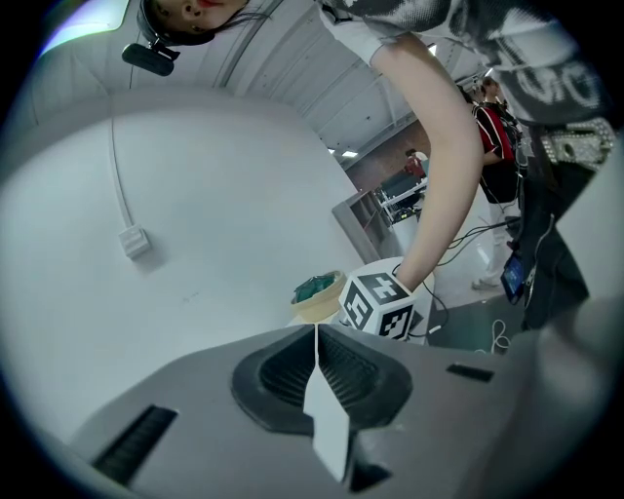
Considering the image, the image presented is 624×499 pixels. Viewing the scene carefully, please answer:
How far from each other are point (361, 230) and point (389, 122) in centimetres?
548.4

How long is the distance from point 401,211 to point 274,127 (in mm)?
3733

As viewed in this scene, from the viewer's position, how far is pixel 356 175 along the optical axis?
593.2cm

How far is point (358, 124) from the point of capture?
3.265m

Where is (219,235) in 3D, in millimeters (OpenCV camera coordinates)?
(-404, -58, 579)

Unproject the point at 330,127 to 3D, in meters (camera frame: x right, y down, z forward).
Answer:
(0.407, -2.842, 2.849)

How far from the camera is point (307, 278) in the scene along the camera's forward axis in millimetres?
806

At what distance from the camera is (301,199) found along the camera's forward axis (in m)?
1.030

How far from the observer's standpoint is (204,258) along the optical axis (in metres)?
0.505

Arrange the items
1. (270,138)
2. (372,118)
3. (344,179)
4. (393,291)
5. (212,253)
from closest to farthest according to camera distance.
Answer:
(393,291) < (212,253) < (270,138) < (344,179) < (372,118)

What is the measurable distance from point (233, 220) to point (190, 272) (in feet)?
0.994

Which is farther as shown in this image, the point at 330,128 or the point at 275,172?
the point at 330,128

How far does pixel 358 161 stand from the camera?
5664mm

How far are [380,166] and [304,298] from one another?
6.693 meters

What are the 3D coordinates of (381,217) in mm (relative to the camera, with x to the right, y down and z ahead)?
(859, -384, 1710)

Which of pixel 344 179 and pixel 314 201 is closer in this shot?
pixel 314 201

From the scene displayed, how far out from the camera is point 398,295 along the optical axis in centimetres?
17.1

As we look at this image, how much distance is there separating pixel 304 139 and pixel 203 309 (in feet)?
5.974

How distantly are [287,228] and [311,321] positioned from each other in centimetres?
53.2

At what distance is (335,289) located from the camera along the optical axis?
1.564 ft

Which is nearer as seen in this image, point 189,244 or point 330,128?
point 189,244

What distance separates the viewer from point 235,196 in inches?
27.15

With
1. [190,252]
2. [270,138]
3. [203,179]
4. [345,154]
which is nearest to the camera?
[190,252]
